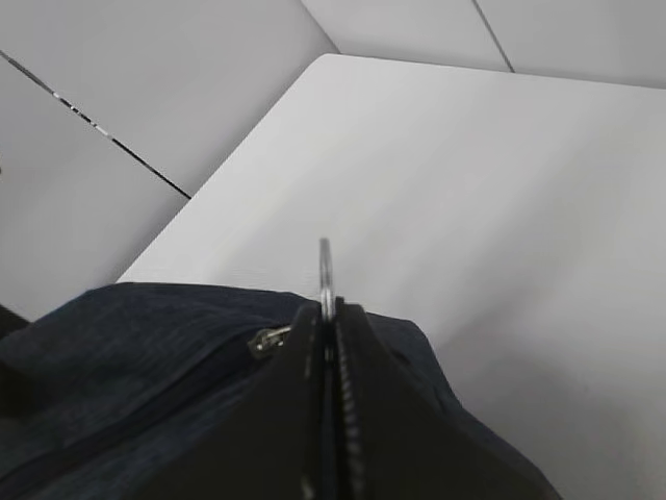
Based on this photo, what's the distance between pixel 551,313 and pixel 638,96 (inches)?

6.8

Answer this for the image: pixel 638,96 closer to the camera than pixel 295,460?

nope

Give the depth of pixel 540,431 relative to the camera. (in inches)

10.4

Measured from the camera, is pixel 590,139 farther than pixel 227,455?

yep

